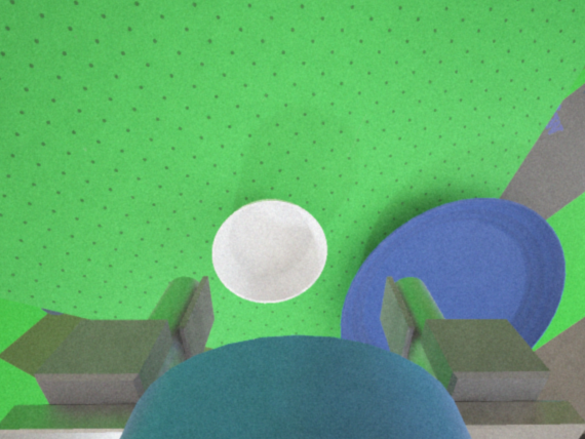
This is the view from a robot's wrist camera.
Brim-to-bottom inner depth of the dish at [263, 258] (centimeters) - 1.8 centimetres
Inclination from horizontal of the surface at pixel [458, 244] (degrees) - 0°
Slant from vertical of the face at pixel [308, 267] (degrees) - 18°
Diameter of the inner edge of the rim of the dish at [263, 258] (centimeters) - 5.9 centimetres
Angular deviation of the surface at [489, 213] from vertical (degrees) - 65°
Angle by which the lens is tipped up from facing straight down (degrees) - 23°
